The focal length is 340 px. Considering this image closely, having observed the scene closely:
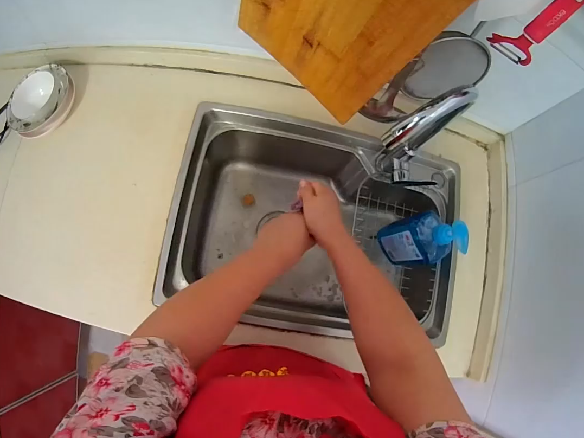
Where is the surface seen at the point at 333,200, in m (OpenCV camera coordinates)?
(0.062, -0.028, 0.500)

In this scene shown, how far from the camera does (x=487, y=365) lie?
602 mm

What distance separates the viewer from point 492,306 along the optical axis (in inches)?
25.30

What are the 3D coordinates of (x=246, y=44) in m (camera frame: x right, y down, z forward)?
(-0.091, -0.365, 0.624)

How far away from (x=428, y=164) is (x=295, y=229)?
427 millimetres

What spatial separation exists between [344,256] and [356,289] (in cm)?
5.1

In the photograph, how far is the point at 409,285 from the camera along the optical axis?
766 mm

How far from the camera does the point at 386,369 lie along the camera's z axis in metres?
0.346

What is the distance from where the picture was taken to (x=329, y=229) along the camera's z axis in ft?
1.571

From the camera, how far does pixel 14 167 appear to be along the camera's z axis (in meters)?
0.583

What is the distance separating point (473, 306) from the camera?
0.691 meters

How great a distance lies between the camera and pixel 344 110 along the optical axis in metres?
0.445

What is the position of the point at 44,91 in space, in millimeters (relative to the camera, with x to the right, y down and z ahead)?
(-564, -311, 573)

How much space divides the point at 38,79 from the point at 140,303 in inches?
22.78

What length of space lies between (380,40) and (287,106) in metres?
0.433

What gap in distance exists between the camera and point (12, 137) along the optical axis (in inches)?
23.00
